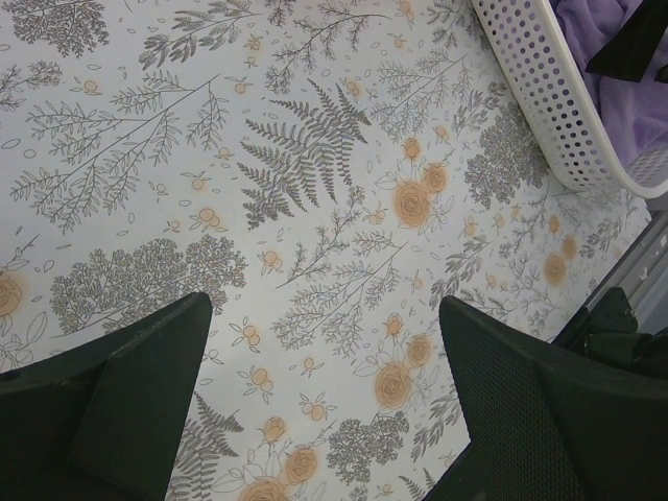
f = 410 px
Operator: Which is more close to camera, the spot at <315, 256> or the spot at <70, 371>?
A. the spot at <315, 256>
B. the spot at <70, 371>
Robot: B. the spot at <70, 371>
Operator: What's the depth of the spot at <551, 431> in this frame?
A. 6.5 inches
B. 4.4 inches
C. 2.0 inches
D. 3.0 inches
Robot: D. 3.0 inches
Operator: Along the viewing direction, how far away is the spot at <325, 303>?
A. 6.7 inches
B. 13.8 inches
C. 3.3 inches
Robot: B. 13.8 inches
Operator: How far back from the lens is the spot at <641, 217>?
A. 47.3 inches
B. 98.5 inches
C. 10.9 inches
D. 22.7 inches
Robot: D. 22.7 inches
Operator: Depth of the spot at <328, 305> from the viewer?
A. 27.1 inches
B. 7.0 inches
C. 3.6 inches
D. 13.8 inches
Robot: D. 13.8 inches
